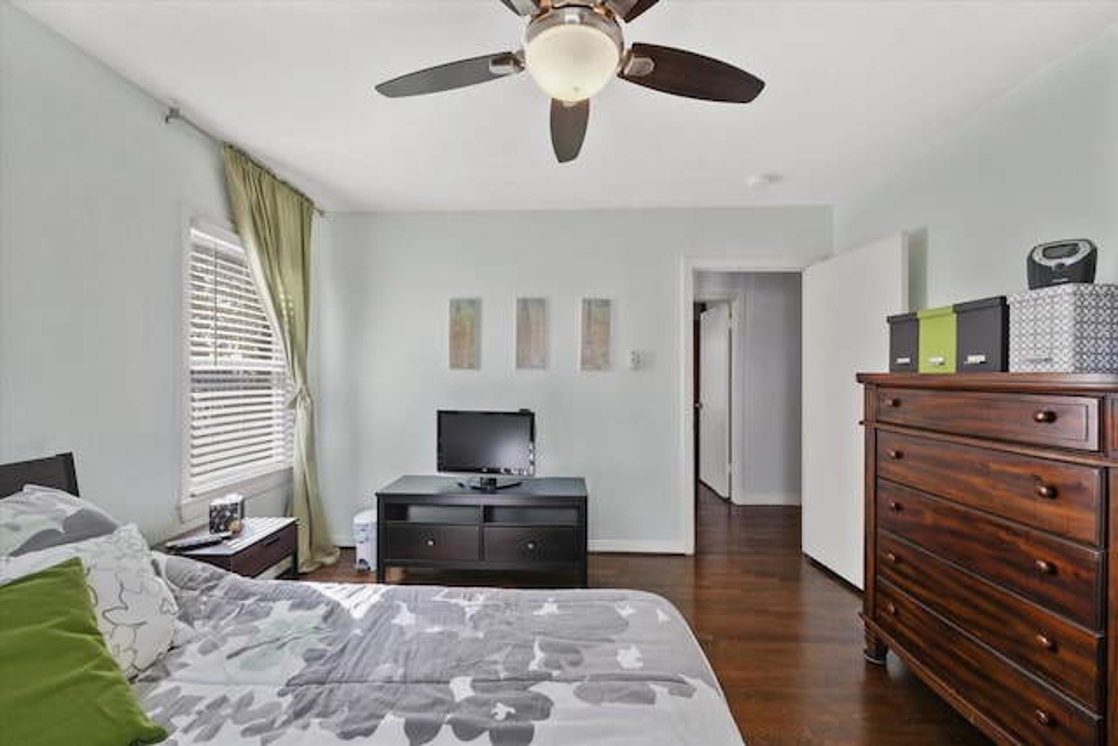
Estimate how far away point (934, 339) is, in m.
2.01
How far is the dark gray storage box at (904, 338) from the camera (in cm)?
221.7
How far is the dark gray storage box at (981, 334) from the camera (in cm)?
179.9
